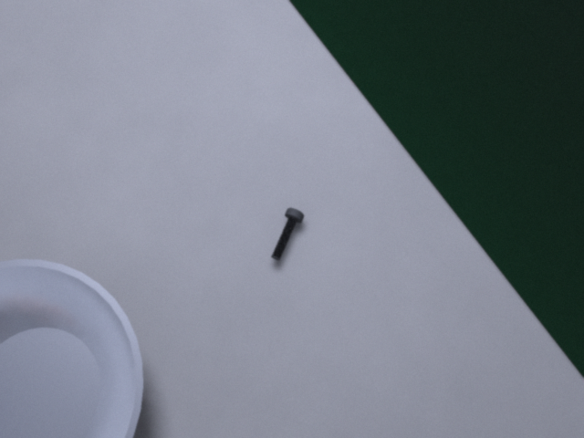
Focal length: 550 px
Prompt: Find the real distance, not the image one, between the surface at (x=10, y=364) and the bolt seen at (x=287, y=231). Roughly is fine.
Response: 14cm

Prompt: What's the 3D distance the surface at (x=48, y=311) to the surface at (x=87, y=323)? Roughly is fine.
Response: 2cm

Prompt: How far away does the bolt seen at (x=287, y=231) sit from the point where this was shot? Roughly is fine.
Response: 27cm

Prompt: How far away does the surface at (x=67, y=370) sit from the point where this was shot? Roughly is fine.
Response: 25cm

Prompt: Give the depth of the surface at (x=80, y=297) relative to the camera. Roughly is fine.
Response: 25cm

